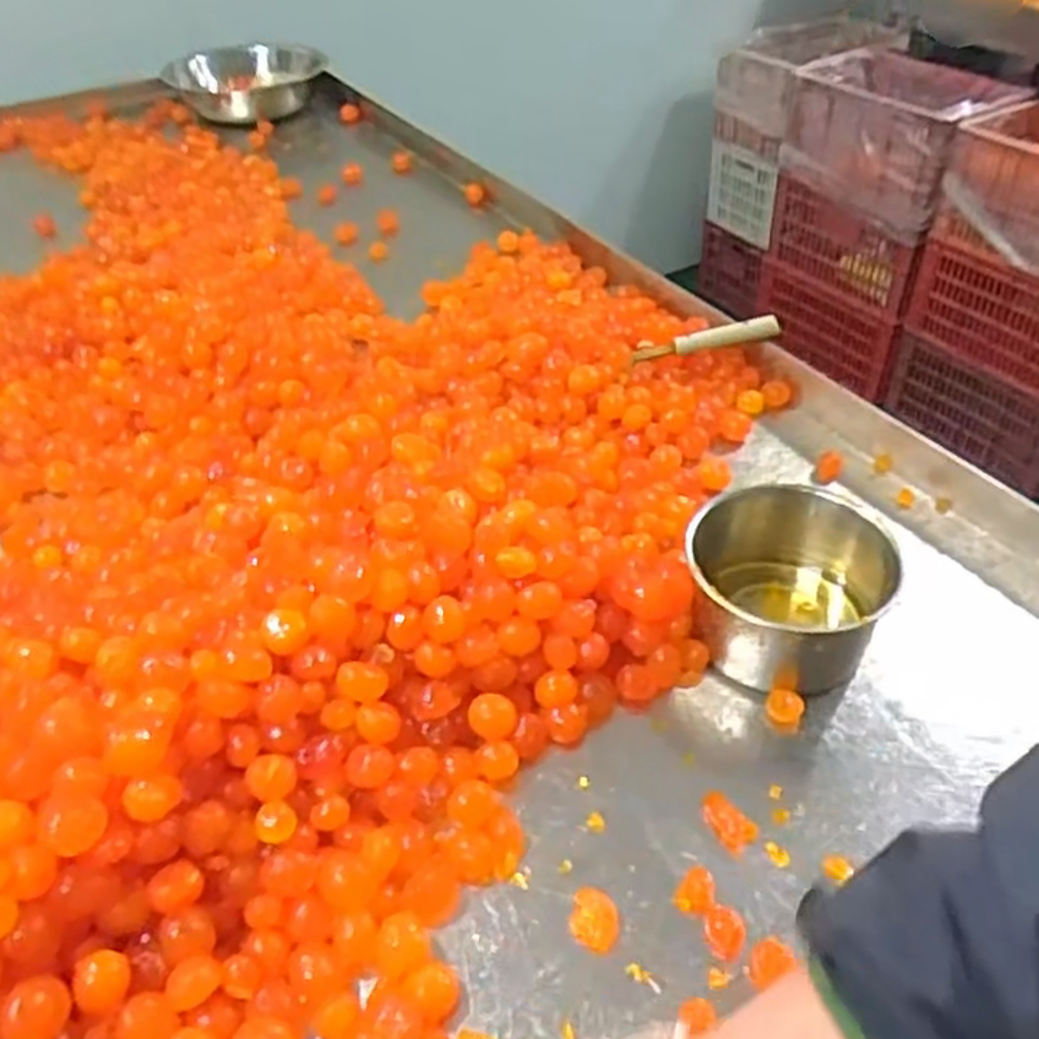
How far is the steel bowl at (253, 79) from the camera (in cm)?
164.9
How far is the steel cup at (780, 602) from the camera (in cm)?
68.5
